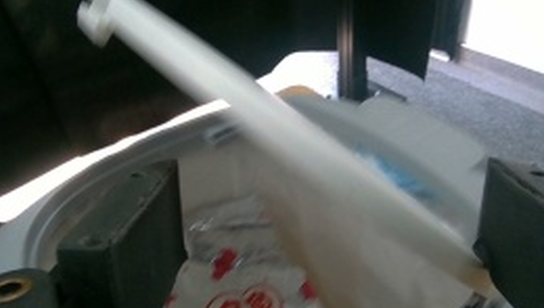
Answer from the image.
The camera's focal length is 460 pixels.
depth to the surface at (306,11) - 63.6 inches
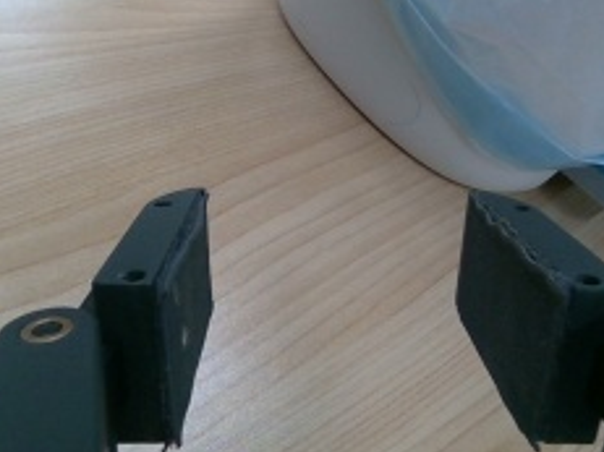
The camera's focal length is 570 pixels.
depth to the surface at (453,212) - 9.2 inches
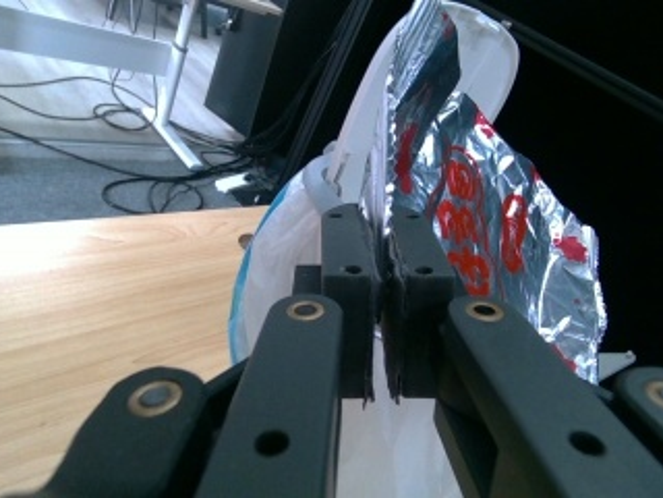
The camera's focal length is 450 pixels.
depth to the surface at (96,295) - 17.9 inches
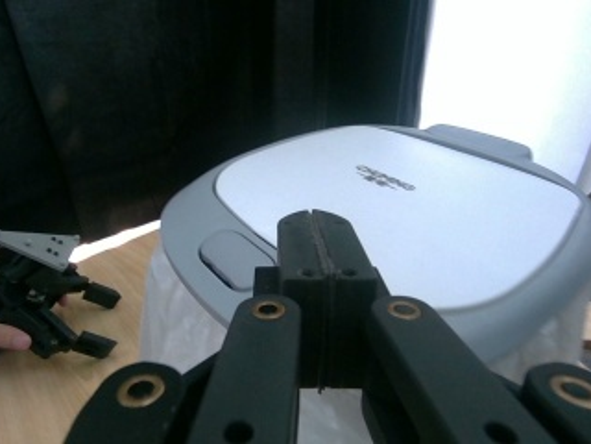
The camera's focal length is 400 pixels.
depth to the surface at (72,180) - 49.0 inches
